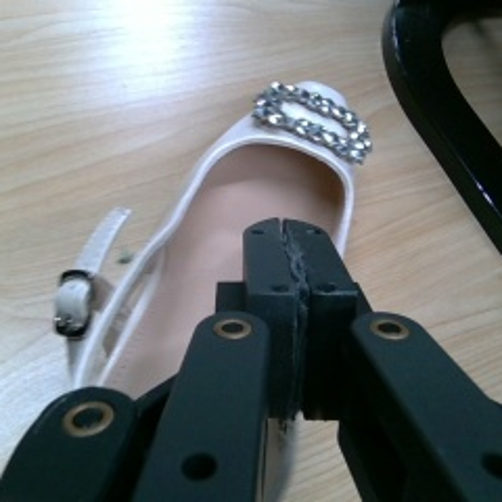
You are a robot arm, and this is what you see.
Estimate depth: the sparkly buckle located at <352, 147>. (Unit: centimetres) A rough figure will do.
21 centimetres
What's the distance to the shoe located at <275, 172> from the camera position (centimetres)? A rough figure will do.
22 centimetres
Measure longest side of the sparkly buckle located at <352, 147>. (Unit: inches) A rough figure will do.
2 inches
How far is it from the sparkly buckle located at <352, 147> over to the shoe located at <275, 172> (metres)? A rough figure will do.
0.04 metres
